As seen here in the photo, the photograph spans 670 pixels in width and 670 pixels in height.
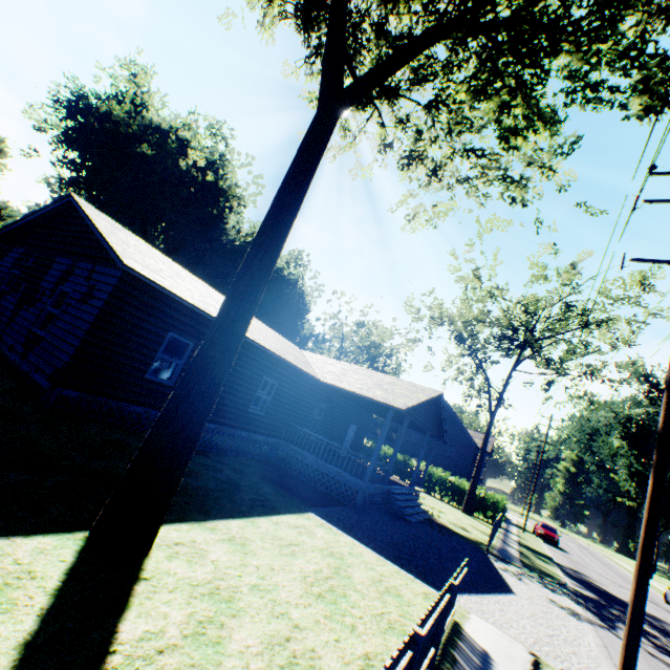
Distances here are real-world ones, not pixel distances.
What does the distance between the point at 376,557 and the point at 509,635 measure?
3.34 meters

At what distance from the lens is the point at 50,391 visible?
337 inches

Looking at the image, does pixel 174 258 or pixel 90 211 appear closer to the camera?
pixel 90 211

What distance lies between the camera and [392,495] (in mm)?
16150

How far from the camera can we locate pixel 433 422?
2107 centimetres

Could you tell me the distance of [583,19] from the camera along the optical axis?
668cm

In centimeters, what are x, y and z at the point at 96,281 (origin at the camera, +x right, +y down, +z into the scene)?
(-688, -154, 972)

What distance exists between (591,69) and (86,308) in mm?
13948

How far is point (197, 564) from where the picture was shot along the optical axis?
5522mm

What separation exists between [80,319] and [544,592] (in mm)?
18647

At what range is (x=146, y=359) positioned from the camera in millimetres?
10312

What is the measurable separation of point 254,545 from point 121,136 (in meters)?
35.3

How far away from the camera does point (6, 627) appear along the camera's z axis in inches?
127

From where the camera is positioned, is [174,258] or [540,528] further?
[174,258]

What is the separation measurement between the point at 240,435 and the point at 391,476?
1267cm

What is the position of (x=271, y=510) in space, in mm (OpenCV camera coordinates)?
(-1824, 4997, 9554)

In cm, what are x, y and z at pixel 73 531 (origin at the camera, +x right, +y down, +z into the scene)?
(-394, 296, 507)

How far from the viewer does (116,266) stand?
953 cm

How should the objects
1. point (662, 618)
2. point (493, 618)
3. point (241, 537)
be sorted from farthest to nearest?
point (662, 618) > point (493, 618) > point (241, 537)

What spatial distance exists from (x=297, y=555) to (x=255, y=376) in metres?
8.02

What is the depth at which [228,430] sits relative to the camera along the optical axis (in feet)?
44.5

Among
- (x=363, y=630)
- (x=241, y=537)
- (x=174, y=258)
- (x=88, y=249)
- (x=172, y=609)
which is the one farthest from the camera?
(x=174, y=258)

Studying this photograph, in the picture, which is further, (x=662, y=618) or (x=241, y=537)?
(x=662, y=618)
